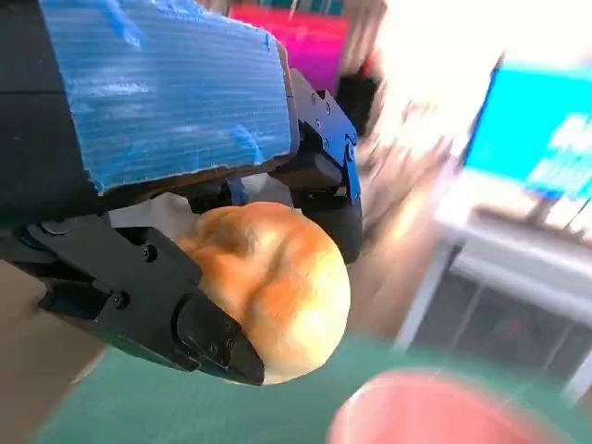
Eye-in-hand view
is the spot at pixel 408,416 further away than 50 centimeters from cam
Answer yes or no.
No
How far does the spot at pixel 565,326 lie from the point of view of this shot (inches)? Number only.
45.7
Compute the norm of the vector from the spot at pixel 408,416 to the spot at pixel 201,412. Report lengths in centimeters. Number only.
19.0
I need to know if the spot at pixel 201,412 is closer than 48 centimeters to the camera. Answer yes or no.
Yes
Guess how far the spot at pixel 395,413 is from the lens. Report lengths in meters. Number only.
0.322
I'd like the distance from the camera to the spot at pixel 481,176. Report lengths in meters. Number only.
1.151
